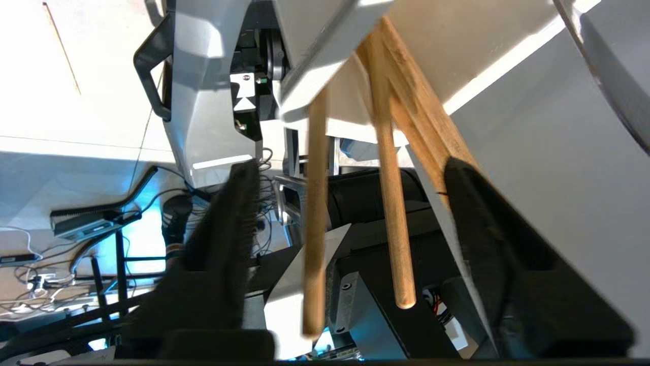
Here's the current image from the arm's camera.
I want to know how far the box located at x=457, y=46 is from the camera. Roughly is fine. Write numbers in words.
seventeen centimetres
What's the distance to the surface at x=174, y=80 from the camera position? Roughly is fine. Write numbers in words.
forty-nine centimetres
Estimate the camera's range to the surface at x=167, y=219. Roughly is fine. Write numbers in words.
one hundred twenty-three centimetres
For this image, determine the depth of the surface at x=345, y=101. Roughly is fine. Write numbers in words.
thirteen centimetres
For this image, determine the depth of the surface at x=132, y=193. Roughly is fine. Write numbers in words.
one hundred eleven centimetres
